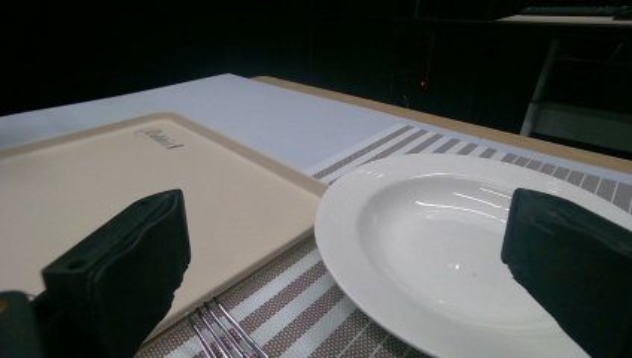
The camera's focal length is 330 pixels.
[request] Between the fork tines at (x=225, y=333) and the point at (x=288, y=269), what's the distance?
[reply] roughly 6.1 centimeters
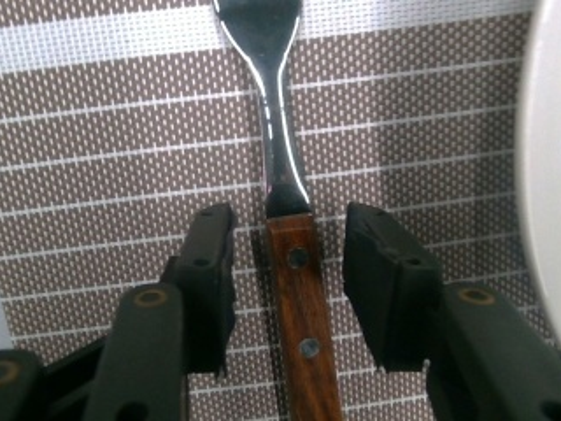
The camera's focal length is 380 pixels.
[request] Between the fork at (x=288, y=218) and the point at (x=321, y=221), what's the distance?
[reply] roughly 1.5 centimeters
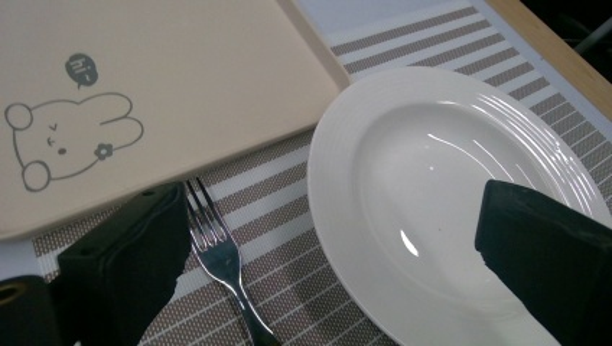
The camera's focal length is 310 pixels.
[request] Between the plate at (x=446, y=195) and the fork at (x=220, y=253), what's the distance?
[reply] roughly 16.6 centimeters
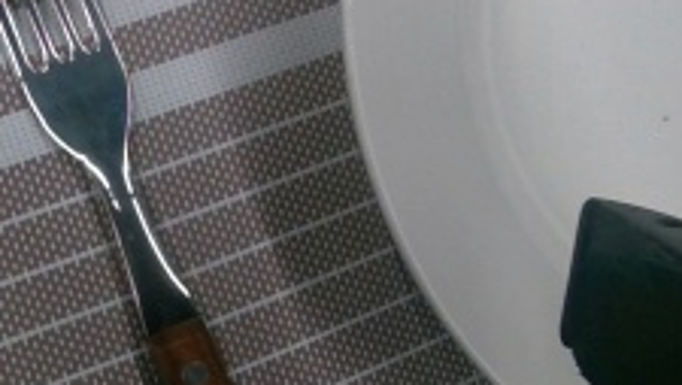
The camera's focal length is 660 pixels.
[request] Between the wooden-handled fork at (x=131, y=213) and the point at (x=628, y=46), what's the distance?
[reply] roughly 13.5 centimeters
